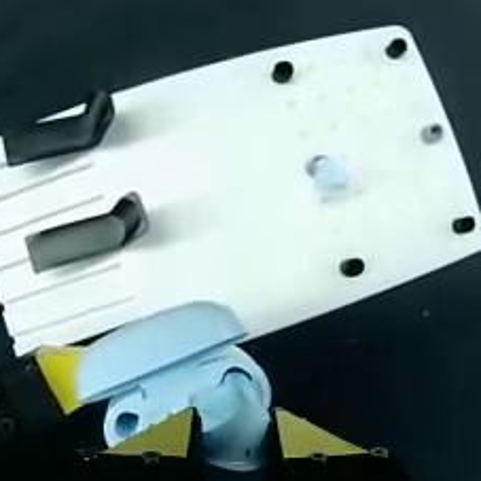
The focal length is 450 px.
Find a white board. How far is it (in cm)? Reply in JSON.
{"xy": [248, 128], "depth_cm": 25.2}
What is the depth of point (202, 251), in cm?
24.7
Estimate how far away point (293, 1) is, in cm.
26.8
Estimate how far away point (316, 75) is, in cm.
25.7
